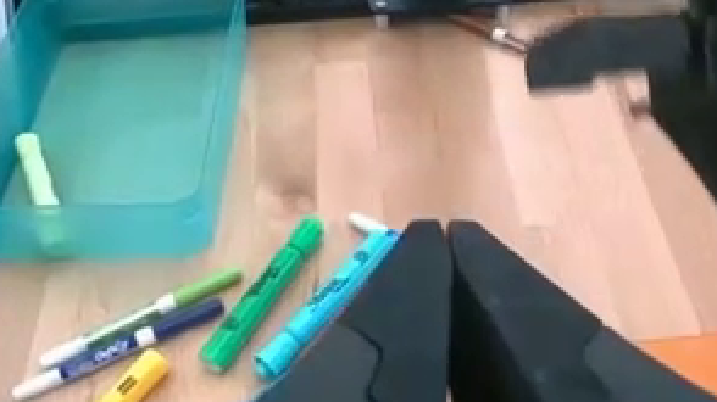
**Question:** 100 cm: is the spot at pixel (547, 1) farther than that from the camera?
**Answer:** nope

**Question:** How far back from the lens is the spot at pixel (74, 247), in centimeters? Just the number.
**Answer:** 55.1

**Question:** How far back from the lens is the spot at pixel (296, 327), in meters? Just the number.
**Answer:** 0.497

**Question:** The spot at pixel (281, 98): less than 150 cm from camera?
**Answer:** yep

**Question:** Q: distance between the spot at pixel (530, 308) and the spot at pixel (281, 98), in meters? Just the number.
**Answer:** 0.585

